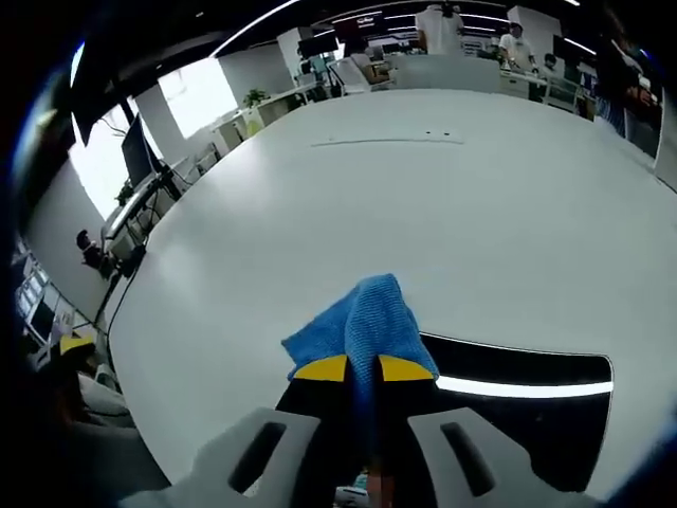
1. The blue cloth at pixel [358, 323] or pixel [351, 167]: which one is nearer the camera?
The blue cloth at pixel [358, 323]
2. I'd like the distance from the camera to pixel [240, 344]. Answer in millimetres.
172 mm
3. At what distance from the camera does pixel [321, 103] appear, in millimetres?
901 mm
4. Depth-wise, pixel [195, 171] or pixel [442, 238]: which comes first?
Pixel [442, 238]
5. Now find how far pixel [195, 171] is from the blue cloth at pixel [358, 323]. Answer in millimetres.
4292 mm
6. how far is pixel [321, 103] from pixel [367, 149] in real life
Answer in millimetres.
810 mm
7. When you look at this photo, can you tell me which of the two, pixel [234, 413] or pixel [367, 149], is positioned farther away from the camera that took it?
Pixel [367, 149]
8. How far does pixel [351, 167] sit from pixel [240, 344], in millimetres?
281 mm
